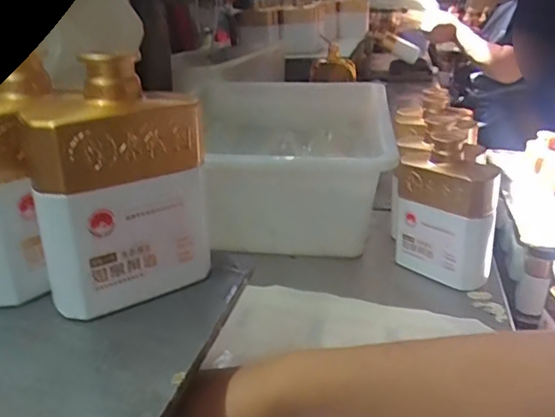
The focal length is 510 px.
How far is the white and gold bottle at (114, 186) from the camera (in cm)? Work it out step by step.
Edge pixels: (106, 53), (106, 315)
Physical size ≈ 17.9 cm
Size in the image = 315 − 53 = 262 px
Depth = focal length × physical size ÷ size in the image = 510 × 17.9 ÷ 262 = 34.8 cm
